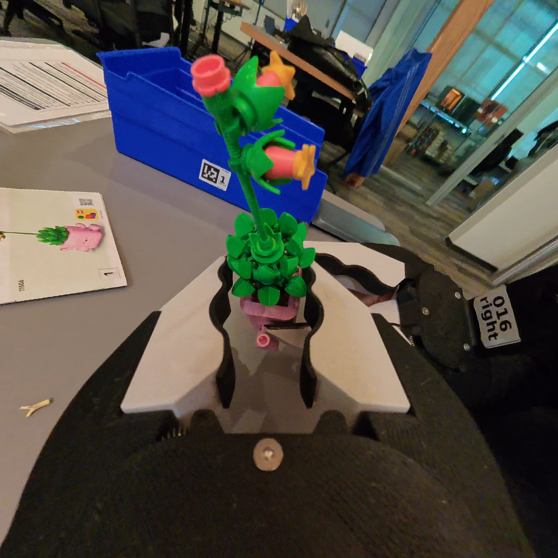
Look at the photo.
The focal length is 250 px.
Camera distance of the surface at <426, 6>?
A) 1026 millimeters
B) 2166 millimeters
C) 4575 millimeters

C) 4575 millimeters

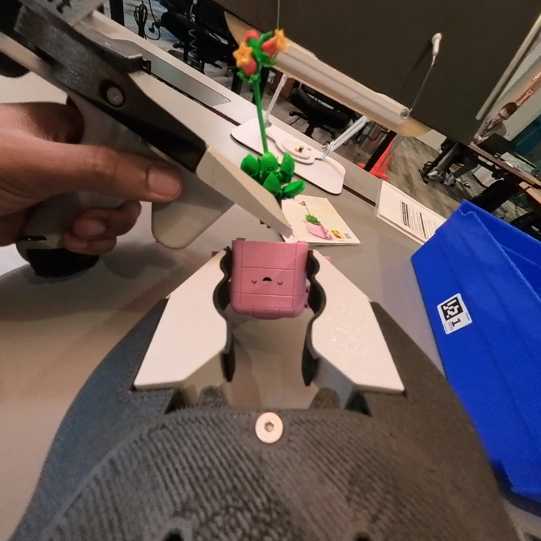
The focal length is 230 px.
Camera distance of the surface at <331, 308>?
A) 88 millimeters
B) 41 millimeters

A) 88 millimeters

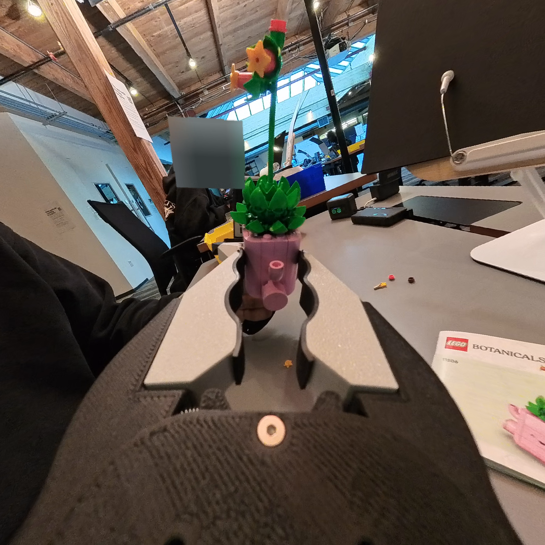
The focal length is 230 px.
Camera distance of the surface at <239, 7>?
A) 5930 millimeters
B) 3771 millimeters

B) 3771 millimeters

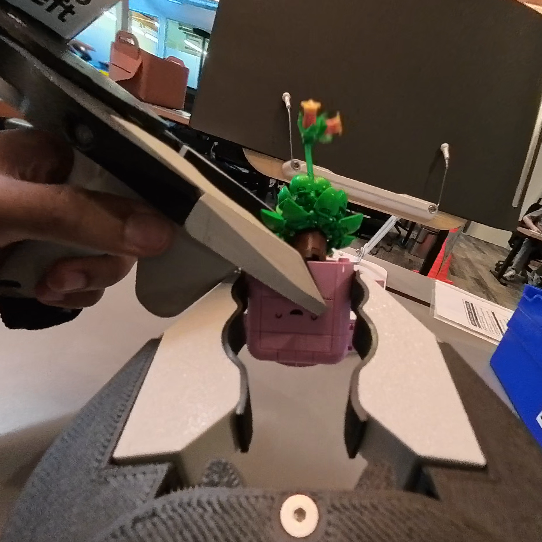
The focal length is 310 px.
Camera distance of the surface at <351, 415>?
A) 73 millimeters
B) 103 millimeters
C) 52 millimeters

A) 73 millimeters

